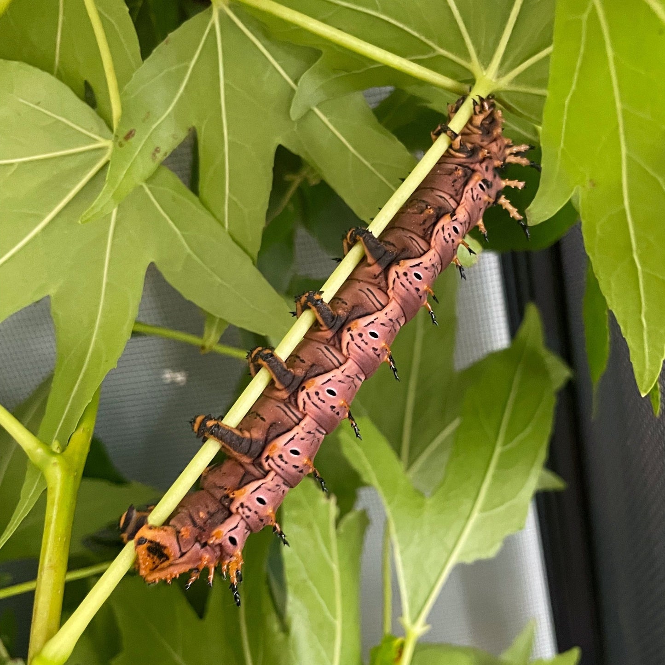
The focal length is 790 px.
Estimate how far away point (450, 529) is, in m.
0.170
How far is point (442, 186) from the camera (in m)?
0.129
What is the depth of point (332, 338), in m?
0.123
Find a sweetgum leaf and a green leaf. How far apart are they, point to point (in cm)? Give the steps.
Sweetgum leaf: pixel (245, 123), depth ≈ 13.2 cm
Green leaf: pixel (471, 469), depth ≈ 16.8 cm
Offset in the image plane ≈ 7.8 cm
Depth offset = 16.8 - 13.2 = 3.6 cm
Total distance = sqrt(offset in the image plane^2 + depth offset^2) = sqrt(7.8^2 + 3.6^2) = 8.6 cm
